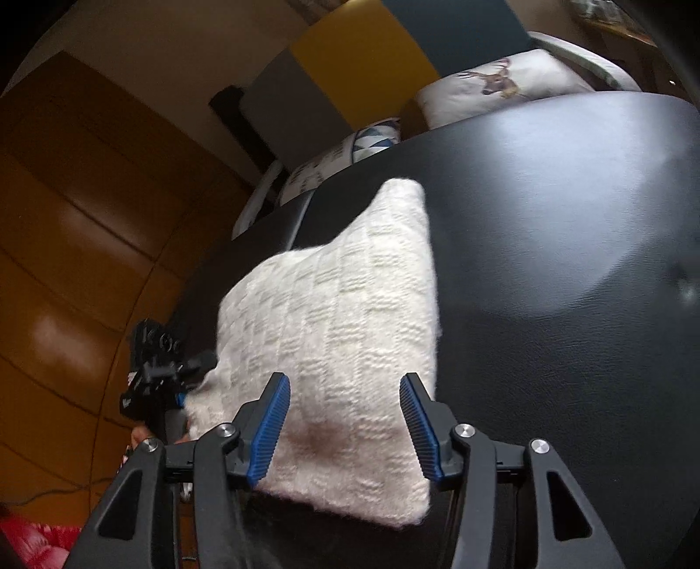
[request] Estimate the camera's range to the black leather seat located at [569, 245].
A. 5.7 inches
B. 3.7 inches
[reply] A
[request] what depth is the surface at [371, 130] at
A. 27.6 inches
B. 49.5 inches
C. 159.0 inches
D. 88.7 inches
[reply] A
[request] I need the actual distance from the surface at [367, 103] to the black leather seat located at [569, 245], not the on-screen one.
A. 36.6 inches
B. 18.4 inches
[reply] A
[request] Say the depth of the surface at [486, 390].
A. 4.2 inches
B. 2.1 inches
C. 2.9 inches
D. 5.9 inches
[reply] D
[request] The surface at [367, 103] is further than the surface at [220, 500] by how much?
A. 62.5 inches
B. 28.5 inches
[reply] B
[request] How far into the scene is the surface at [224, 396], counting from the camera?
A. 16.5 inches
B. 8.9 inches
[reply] B
